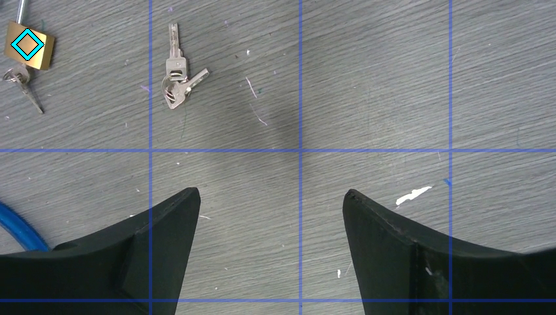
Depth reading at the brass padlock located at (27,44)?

8.0 in

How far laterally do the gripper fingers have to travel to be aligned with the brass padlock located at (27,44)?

6.9 in to the left

